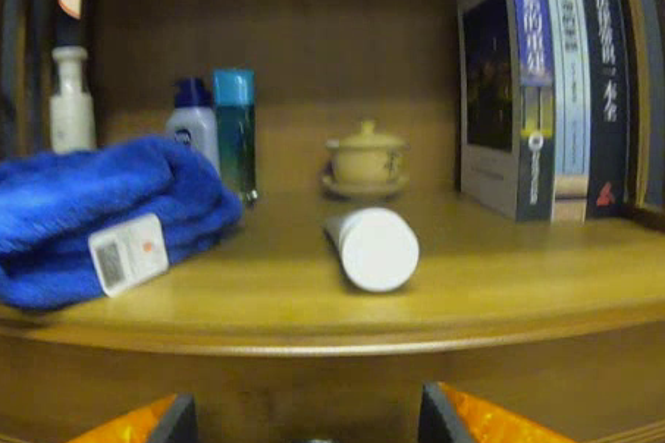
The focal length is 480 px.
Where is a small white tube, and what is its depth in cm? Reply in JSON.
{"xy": [373, 238], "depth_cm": 23.5}
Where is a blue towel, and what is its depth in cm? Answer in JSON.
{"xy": [2, 223], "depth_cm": 18.8}
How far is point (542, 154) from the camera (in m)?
0.362
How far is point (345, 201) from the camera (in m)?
0.487
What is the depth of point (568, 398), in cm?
20.0
